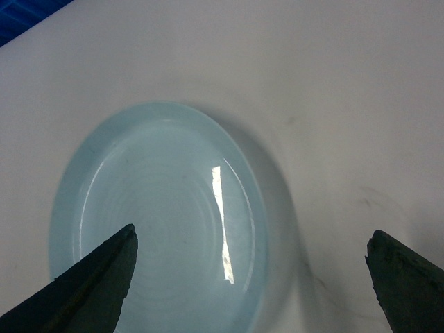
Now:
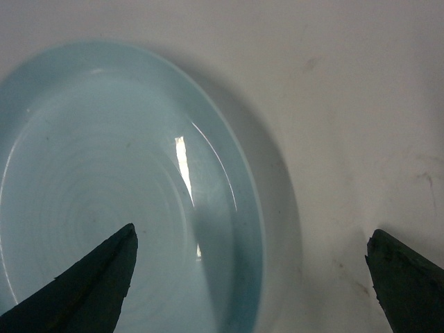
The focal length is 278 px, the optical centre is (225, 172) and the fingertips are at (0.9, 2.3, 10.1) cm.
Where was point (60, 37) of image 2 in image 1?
[129, 100]
